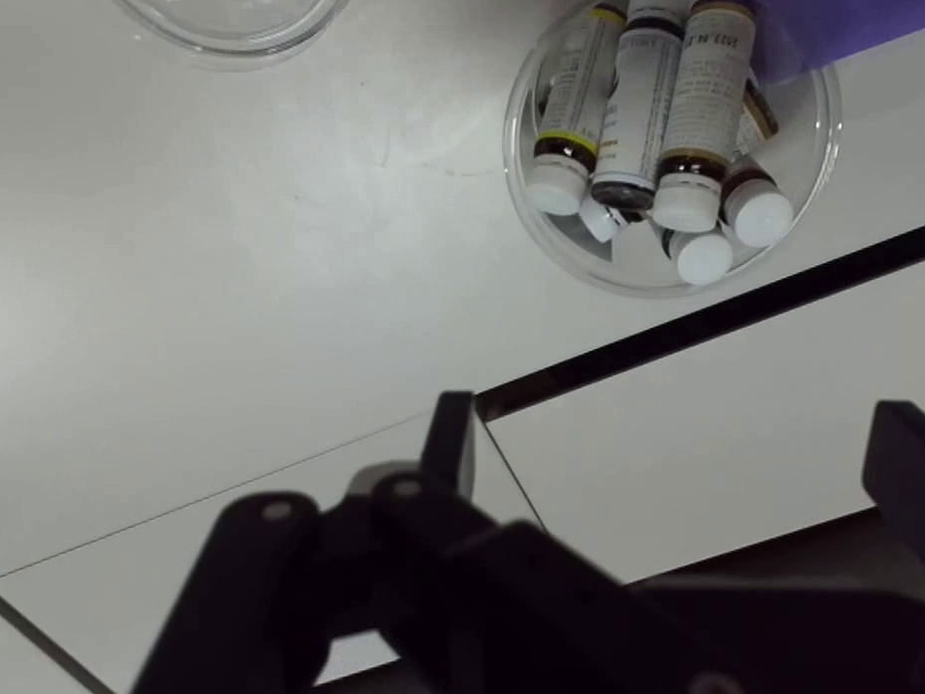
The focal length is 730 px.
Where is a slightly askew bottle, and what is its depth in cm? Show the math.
Location: (567, 144)
Edge pixels: (547, 102), (603, 114)
Apparent size = √((603 - 547)² + (114 - 102)²) = 57 px
Actual size ≈ 2.1 cm
Distance from the camera = focal length · actual size / apparent size = 730 · 2.1 / 57 = 26.9 cm
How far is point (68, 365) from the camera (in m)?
0.384
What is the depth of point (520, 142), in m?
0.274
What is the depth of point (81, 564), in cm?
45.8
